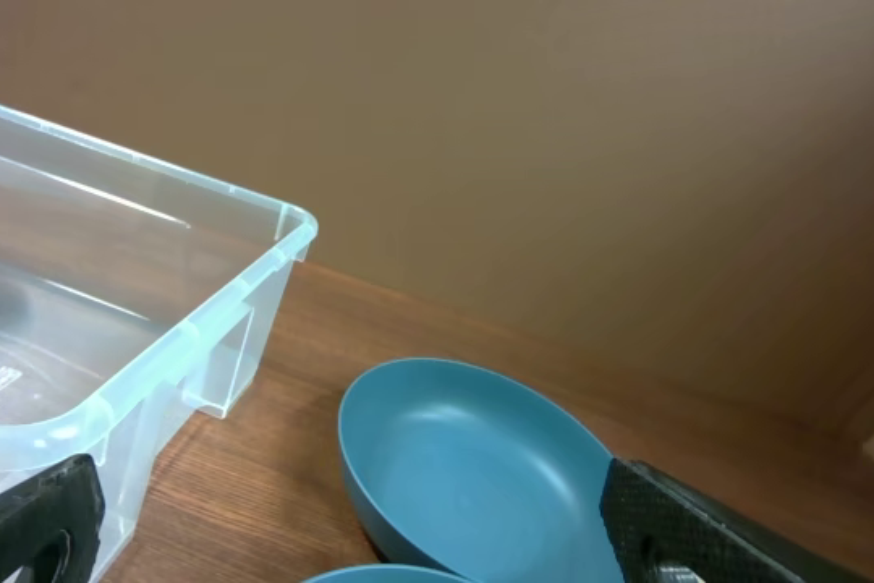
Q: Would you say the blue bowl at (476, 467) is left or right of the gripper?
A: Right for the blue bowl at (476, 467).
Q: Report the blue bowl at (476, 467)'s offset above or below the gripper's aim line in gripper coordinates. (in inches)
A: It's 8.0in down in the gripper's frame.
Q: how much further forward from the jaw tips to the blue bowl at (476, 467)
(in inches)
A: 8.6in ahead.
